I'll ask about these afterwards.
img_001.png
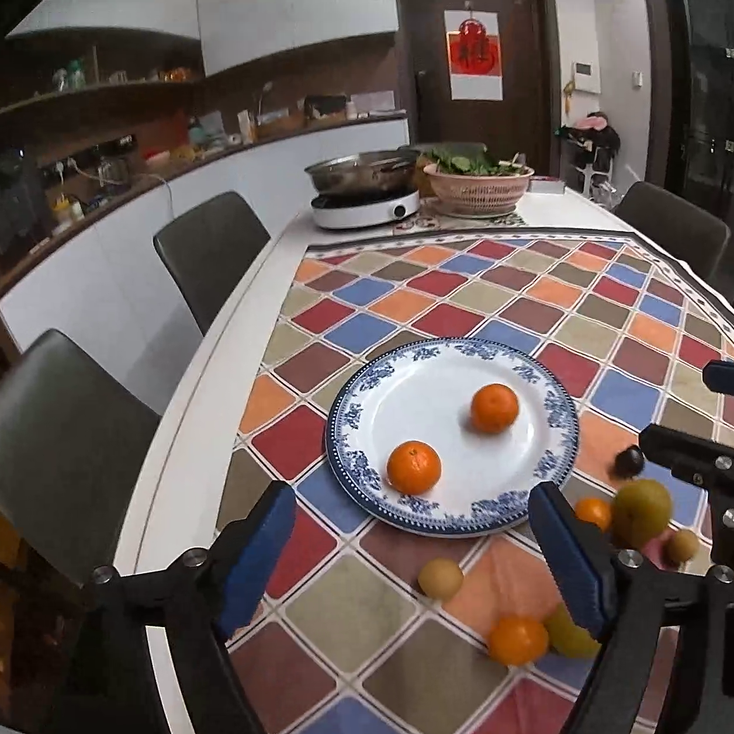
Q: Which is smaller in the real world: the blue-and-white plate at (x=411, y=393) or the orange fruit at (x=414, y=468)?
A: The orange fruit
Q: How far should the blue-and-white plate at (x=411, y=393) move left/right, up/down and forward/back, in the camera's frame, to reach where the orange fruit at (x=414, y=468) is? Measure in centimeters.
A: Right 0.3 centimetres, down 5.2 centimetres, back 9.2 centimetres
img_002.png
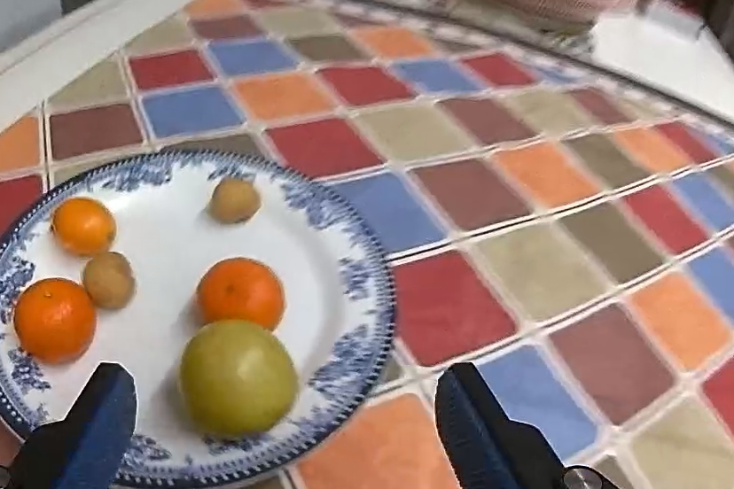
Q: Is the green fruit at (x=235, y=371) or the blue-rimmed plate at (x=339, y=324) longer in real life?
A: The blue-rimmed plate
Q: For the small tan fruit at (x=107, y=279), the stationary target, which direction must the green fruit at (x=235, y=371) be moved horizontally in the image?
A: Left
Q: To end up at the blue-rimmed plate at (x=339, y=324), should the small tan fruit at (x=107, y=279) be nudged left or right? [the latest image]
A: Right
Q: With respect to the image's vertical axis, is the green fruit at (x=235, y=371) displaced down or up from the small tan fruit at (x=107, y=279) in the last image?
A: Down
